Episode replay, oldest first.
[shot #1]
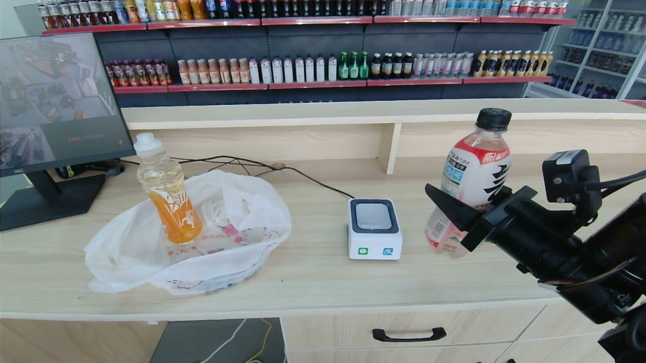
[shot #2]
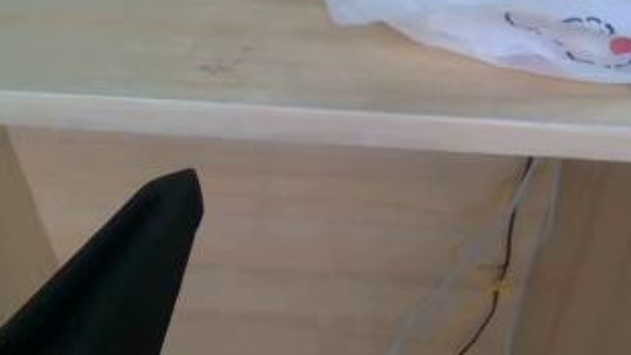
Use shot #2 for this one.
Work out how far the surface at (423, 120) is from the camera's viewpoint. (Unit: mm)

279

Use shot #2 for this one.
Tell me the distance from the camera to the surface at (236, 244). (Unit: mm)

1006

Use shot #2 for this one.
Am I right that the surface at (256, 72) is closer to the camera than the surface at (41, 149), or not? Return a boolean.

True

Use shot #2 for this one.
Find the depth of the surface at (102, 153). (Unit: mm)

920

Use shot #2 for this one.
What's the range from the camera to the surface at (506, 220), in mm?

883

